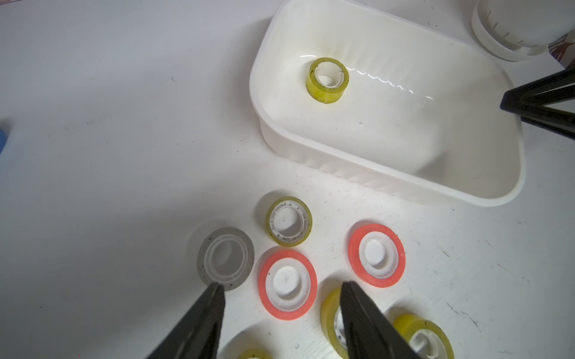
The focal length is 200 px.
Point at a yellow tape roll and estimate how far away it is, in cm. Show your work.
Pixel: (328, 71)
Edges: (320, 102), (334, 59)
Span in pixels = √((334 - 320)² + (102 - 59)²) = 45 px
True span ≈ 5.3 cm
Depth = focal length × true span / span in pixels = 200 × 5.3 / 45 = 23.6 cm
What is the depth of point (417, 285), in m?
0.20
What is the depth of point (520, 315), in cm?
20.0
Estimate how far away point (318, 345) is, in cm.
17.1
